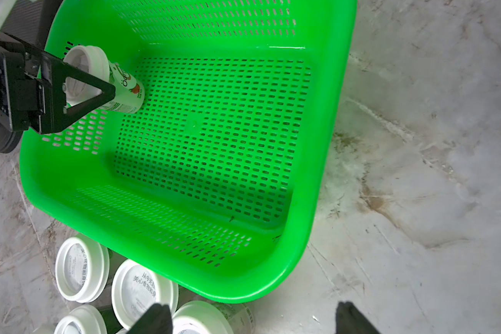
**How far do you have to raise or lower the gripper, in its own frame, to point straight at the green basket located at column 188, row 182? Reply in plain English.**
In the end effector's frame, the vertical correction needed to align with the green basket located at column 188, row 182 is 7.1 centimeters down.

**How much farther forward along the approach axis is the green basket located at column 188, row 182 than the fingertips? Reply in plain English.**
The fingertips would draw even with the green basket located at column 188, row 182 after a forward move of 22.0 centimeters.

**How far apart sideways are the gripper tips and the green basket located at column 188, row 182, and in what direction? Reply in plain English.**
The left/right displacement of the green basket located at column 188, row 182 relative to the tool tip is 8.4 centimeters to the left.

